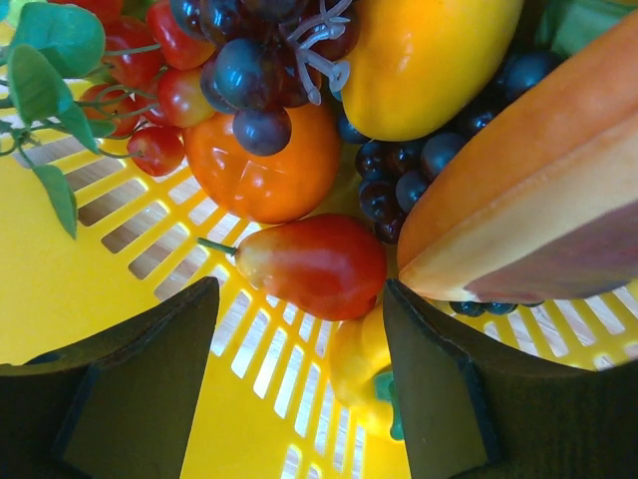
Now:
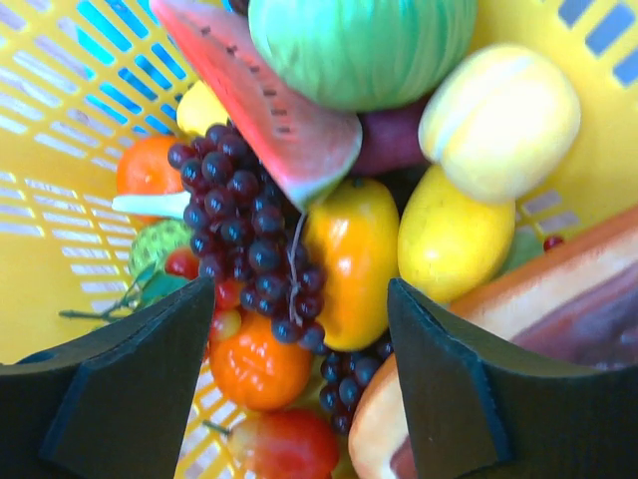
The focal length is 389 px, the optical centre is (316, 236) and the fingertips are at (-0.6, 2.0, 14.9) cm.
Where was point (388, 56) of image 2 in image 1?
out of view
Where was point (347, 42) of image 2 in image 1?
out of view
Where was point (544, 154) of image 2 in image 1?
out of view
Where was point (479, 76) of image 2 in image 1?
out of view
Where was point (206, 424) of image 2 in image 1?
[204, 244]
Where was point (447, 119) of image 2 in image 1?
out of view
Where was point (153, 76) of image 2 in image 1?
out of view
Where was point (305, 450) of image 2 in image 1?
[341, 269]
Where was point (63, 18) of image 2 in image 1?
out of view
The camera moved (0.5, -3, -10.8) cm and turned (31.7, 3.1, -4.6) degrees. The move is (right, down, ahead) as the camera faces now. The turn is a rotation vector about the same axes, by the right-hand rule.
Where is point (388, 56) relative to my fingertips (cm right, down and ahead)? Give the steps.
Match in image 1: out of view, so can't triangulate
Depth by eye ≈ 15.0 cm
Right of the camera = (x − centre x) × depth / focal length = (388 − 316) × 15.0 / 389 = 2.8 cm
Down from the camera = (y − centre y) × depth / focal length = (56 − 236) × 15.0 / 389 = -6.9 cm
From the fingertips = (right, down, depth) − fingertips = (2.8, -6.9, 15.0) − (-0.6, 2.0, 14.9) = (3.4, -8.9, 0.1) cm
If I closed now, would that point be between the fingertips? no
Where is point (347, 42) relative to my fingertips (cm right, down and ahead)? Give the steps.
Match in image 1: out of view, so can't triangulate
Depth by eye ≈ 14.8 cm
Right of the camera = (x − centre x) × depth / focal length = (347 − 316) × 14.8 / 389 = 1.2 cm
Down from the camera = (y − centre y) × depth / focal length = (42 − 236) × 14.8 / 389 = -7.4 cm
From the fingertips = (right, down, depth) − fingertips = (1.2, -7.4, 14.8) − (-0.6, 2.0, 14.9) = (1.8, -9.4, -0.1) cm
If I closed now, would that point be between the fingertips? no
